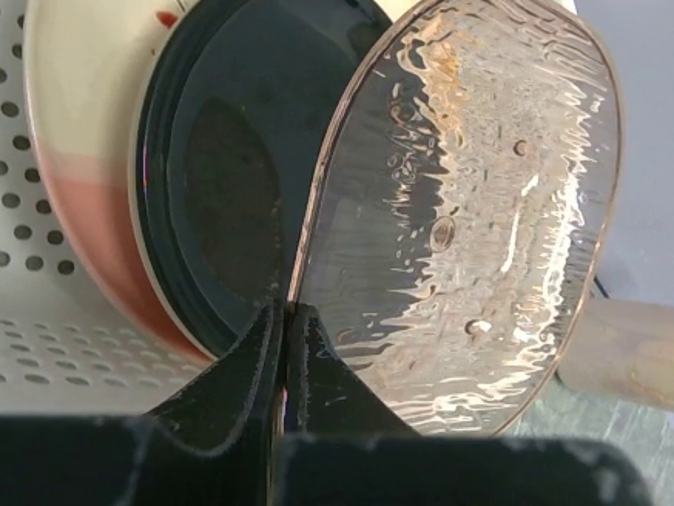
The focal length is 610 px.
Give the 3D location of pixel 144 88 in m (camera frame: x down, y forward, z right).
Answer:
(-0.048, 0.173, -0.056)

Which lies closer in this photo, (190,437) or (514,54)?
(190,437)

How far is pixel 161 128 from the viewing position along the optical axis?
0.568ft

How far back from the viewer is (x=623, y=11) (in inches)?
13.01

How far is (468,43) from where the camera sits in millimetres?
173

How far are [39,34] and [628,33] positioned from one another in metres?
0.31

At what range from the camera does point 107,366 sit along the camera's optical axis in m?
0.20

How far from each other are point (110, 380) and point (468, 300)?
116 mm

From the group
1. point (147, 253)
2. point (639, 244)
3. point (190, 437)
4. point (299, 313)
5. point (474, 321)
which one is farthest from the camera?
point (639, 244)

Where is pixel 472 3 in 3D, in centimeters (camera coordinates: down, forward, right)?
(-6.9, 16.7, 3.8)

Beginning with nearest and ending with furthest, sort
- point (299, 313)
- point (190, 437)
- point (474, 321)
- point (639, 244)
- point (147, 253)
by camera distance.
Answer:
point (190, 437), point (299, 313), point (147, 253), point (474, 321), point (639, 244)

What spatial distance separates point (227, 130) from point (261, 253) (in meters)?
0.04

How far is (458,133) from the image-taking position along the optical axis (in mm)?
183

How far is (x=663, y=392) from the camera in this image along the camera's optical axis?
47.7 cm

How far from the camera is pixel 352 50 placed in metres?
0.23

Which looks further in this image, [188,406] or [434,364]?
[434,364]

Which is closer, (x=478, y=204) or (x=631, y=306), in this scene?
(x=478, y=204)

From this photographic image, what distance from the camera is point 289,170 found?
0.22 meters

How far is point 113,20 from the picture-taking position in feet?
0.61

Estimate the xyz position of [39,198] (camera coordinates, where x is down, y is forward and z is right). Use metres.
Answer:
(-0.021, 0.221, -0.112)

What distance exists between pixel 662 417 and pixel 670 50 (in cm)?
59.0

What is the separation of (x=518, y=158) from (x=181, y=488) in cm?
17.8

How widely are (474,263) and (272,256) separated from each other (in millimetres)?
70
